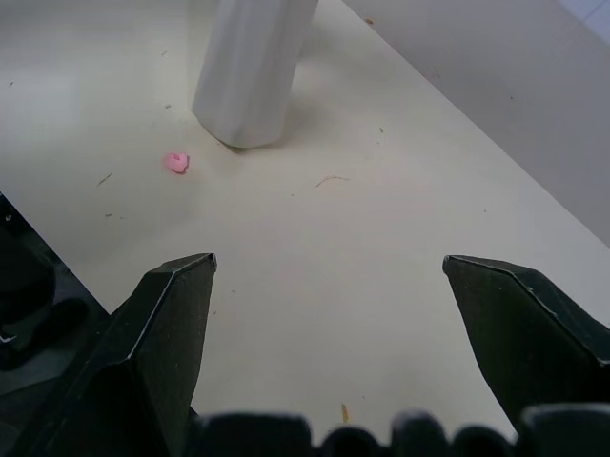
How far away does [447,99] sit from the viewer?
1.496 feet

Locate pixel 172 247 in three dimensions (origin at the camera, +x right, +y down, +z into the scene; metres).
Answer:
(-0.087, 0.013, 0.256)

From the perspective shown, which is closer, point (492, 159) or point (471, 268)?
point (471, 268)

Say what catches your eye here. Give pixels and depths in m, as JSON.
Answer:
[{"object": "tall vase", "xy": [250, 66], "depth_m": 0.244}]

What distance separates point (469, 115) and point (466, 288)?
42.4 cm

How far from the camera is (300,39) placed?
0.241 metres

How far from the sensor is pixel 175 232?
261 millimetres

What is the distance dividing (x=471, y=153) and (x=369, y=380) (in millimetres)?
277

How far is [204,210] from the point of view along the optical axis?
0.275m

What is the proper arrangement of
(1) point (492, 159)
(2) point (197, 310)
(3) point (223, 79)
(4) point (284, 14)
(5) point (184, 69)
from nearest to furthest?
(2) point (197, 310) < (4) point (284, 14) < (3) point (223, 79) < (5) point (184, 69) < (1) point (492, 159)

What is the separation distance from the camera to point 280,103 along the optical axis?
0.911 feet

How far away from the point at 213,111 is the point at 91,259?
135 millimetres

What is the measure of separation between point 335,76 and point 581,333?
367 mm

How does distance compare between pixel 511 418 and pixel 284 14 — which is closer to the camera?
pixel 511 418

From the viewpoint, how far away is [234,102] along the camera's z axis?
0.877 feet

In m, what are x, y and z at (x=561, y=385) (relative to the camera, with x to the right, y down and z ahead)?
(0.043, 0.026, 0.063)

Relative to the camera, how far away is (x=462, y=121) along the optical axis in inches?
16.82

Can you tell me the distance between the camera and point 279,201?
29.9 centimetres
